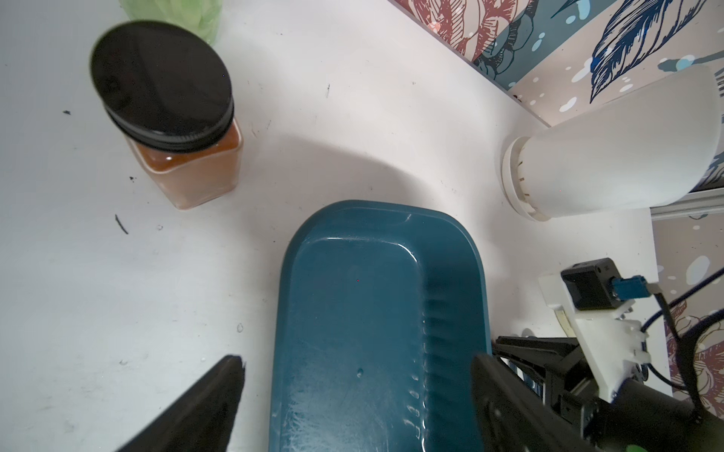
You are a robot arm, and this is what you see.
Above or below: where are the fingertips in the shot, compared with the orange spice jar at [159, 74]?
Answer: Below
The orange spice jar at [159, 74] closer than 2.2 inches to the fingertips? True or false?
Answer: False
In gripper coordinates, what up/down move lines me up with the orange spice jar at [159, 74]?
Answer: Up 3.6 inches
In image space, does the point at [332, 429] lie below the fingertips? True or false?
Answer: True
